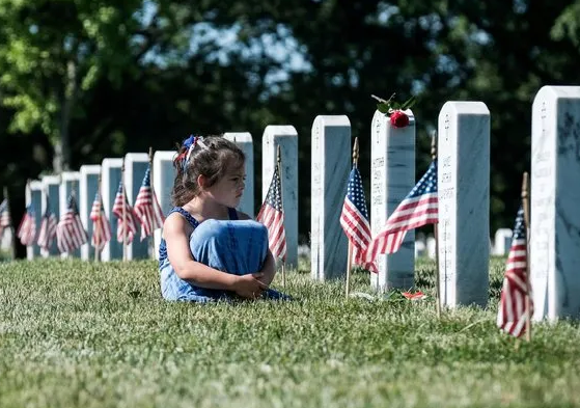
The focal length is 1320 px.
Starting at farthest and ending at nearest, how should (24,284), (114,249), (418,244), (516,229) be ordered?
1. (418,244)
2. (114,249)
3. (24,284)
4. (516,229)

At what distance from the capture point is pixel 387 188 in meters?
12.3

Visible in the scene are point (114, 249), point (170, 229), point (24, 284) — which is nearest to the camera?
point (170, 229)

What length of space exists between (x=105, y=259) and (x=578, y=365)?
573 inches

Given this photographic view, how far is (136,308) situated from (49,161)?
32.0 meters

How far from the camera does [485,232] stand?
10489mm

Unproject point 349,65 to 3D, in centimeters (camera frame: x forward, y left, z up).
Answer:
(3871, -174, 406)

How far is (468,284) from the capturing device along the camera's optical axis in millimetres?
10422

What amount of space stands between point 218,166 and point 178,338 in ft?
6.95

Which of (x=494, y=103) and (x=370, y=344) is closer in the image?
(x=370, y=344)

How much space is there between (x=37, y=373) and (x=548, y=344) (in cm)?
288

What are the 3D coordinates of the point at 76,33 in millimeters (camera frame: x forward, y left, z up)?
(35617, 5772, 4596)

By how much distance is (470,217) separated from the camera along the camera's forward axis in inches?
409

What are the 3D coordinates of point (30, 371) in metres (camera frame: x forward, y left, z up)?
(7.17, 1.41, -0.91)

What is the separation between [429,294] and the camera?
11675 mm

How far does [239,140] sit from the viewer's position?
636 inches

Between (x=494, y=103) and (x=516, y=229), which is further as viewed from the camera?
(x=494, y=103)

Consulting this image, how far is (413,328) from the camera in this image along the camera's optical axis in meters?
8.52

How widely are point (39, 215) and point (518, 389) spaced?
21639 millimetres

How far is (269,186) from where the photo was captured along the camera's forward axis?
14463mm

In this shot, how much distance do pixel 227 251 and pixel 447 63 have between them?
29.5 meters

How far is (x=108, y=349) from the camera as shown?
7.96m

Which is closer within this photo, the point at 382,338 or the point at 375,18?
the point at 382,338
